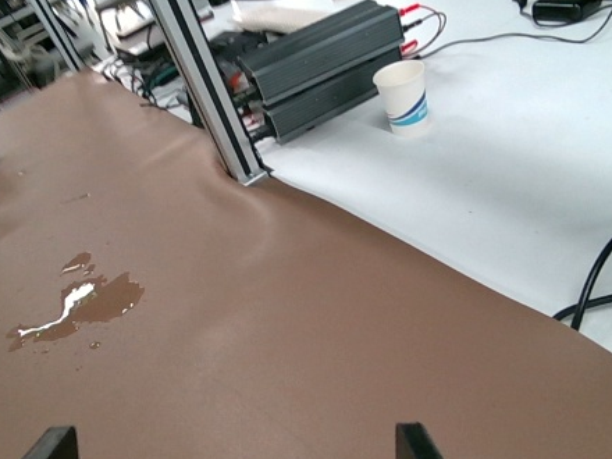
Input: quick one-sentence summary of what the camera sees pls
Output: A brown sheet with a small puddle of liquid on it covers the near part of the view, with a metal frame post, a black finned box, cables and a paper cup on a white surface behind it.
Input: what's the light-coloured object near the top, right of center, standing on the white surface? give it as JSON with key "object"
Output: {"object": "paper cup"}
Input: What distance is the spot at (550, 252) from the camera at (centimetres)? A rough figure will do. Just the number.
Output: 52
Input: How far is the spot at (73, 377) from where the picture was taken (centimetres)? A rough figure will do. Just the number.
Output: 57
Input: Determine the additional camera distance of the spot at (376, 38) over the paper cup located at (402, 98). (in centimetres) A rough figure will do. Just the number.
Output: 11
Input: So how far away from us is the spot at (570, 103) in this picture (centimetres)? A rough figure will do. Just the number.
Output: 70
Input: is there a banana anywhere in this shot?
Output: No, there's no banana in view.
